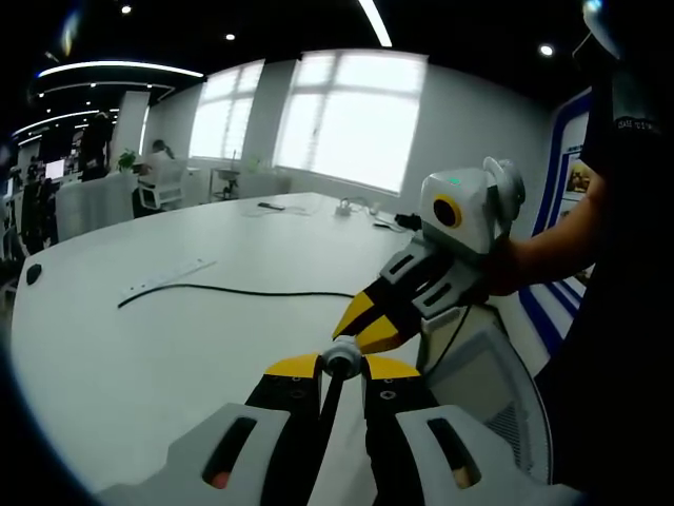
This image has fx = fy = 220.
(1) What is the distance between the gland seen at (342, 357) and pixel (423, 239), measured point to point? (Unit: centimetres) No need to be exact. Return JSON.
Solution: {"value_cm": 14}
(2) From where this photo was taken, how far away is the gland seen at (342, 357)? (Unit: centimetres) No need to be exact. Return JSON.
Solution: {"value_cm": 11}
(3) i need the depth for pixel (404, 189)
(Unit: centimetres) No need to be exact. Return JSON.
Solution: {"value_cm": 220}
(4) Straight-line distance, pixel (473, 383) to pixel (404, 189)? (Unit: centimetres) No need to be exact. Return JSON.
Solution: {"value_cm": 219}
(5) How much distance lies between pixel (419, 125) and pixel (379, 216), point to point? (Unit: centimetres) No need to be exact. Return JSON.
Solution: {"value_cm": 118}
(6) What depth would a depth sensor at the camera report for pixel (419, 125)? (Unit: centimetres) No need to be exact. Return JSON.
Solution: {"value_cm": 194}
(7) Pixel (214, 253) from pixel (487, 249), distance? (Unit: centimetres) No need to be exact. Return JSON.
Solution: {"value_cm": 70}
